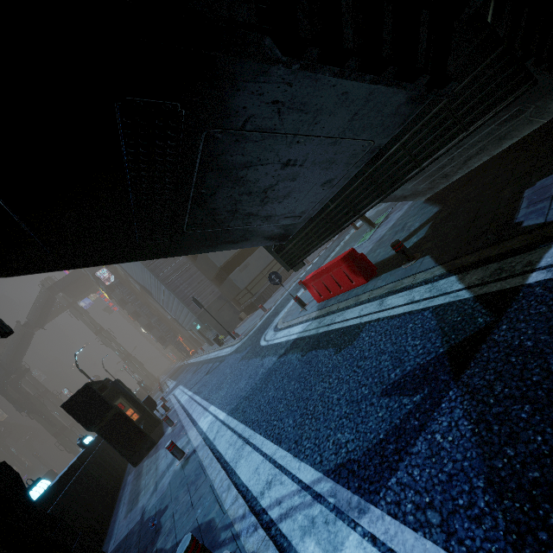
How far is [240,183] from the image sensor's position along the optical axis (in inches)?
146

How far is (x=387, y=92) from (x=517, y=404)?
310 centimetres

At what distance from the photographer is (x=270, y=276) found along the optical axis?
9.48m

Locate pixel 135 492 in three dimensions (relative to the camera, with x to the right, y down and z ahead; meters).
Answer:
(-4.43, 6.76, 8.67)

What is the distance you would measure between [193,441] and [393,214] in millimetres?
10650

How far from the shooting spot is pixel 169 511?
5.68 m

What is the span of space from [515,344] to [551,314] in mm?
431

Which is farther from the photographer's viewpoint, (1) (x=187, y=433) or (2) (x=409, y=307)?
(1) (x=187, y=433)

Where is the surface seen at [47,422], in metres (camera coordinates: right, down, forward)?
(-41.28, 26.35, 49.75)

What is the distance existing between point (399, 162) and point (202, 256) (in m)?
19.7

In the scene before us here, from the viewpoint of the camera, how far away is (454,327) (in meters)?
3.48

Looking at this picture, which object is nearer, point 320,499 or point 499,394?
point 499,394

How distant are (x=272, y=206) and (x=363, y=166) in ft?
4.99

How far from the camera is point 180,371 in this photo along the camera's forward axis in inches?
1452

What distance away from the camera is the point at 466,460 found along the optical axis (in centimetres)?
221

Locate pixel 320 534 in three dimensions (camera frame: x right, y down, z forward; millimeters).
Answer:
(431, 2500, 2680)

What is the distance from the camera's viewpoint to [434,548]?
1937 millimetres

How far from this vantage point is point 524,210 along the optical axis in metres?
4.23

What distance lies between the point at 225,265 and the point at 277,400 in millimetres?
17976

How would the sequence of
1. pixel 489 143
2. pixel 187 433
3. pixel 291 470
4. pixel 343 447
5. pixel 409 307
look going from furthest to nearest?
pixel 187 433 > pixel 489 143 > pixel 409 307 > pixel 291 470 > pixel 343 447

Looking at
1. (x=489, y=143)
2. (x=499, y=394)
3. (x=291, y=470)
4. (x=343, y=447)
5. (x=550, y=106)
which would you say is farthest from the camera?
(x=489, y=143)

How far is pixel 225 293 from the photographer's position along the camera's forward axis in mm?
24438
